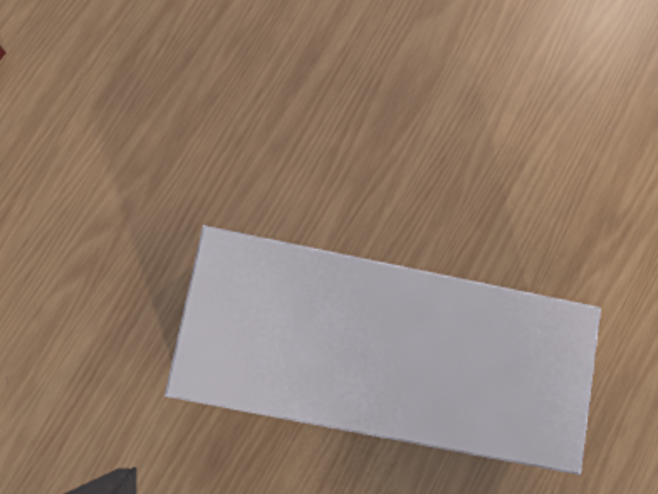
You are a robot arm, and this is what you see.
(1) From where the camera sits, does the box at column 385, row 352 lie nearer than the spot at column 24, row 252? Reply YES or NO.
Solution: YES
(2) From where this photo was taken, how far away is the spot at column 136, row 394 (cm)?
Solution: roughly 30.0 cm
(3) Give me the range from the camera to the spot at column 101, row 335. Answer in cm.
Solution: roughly 30.1 cm
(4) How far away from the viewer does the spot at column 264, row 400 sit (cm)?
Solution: roughly 24.4 cm
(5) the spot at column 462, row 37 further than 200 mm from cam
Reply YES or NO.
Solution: YES
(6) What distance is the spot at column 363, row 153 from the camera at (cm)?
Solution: roughly 32.6 cm
